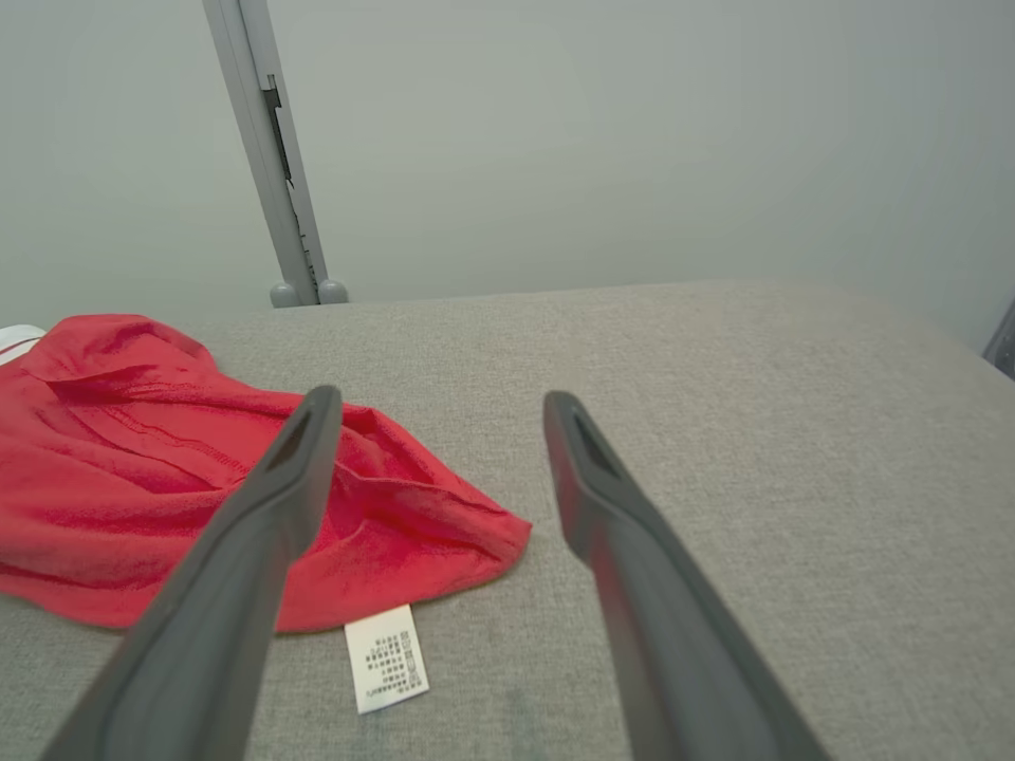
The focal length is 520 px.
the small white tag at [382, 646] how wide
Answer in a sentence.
In reality, the small white tag at [382, 646] is 0.025 m wide.
